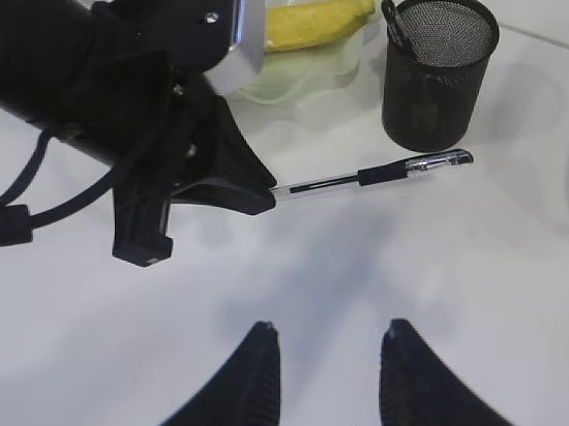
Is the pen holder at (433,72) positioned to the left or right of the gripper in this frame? Going by the photo, right.
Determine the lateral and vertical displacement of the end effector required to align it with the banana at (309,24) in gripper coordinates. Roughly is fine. The in-plane displacement from the gripper axis to the banana at (309,24) amounts to 0.01m to the left and 0.05m up.
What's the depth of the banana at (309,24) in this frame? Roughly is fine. I'd say 0.48m.
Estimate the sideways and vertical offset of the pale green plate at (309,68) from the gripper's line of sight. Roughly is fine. 0.01m to the left and 0.01m up, then it's aligned.
